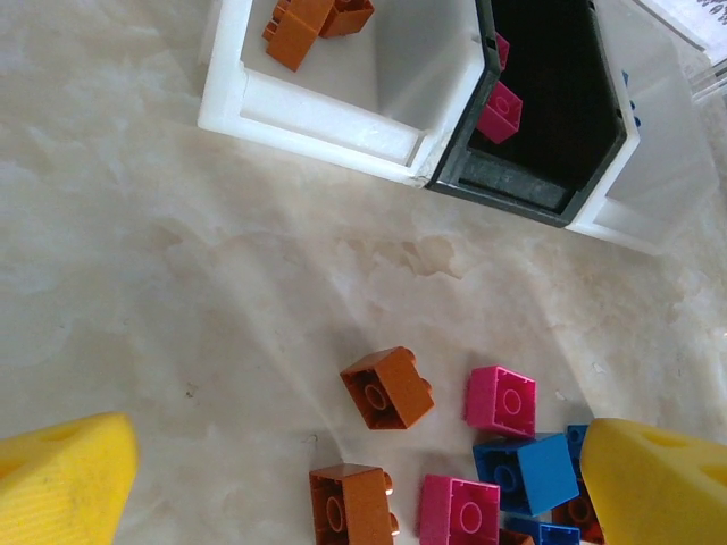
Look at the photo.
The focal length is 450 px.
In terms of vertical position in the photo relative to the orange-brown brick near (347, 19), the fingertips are further down.
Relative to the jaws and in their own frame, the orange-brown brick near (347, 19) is 0.8 cm to the left, 9.3 cm up and 23.4 cm forward.
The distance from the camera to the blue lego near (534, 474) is 22.0 cm.
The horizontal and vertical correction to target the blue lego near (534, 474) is 8.7 cm to the right and 11.3 cm down.
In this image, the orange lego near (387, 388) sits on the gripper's right.
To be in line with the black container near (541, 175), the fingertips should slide 11.3 cm to the right.
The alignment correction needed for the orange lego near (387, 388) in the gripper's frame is 1.2 cm to the right and 5.6 cm down.
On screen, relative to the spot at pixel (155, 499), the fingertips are higher.
